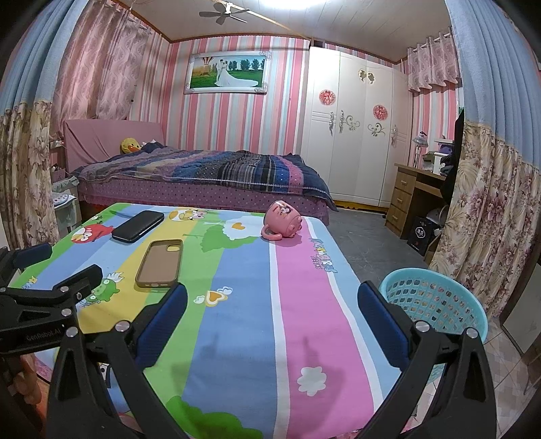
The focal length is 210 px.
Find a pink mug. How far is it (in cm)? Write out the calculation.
Location: (283, 224)
Edge pixels: (278, 240), (286, 202)
Span in the image = sqrt((286 - 278)^2 + (240 - 202)^2) = 39 px
Real span ≈ 9.2 cm
Depth = focal length * real span / span in the image = 210 * 9.2 / 39 = 49.5 cm
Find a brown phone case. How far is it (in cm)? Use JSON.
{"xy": [161, 262], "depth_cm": 34.7}
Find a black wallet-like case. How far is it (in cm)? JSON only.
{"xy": [138, 225], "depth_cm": 44.1}
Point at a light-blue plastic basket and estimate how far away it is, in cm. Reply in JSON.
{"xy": [436, 304], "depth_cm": 34.0}
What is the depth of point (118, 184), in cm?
121.7
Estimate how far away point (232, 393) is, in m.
0.15
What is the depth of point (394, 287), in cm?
36.1
